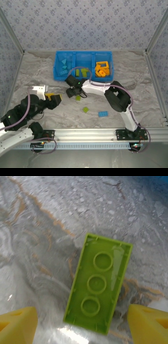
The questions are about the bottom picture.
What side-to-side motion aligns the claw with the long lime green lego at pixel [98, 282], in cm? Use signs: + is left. -1.1
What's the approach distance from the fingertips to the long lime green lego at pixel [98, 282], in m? 0.009
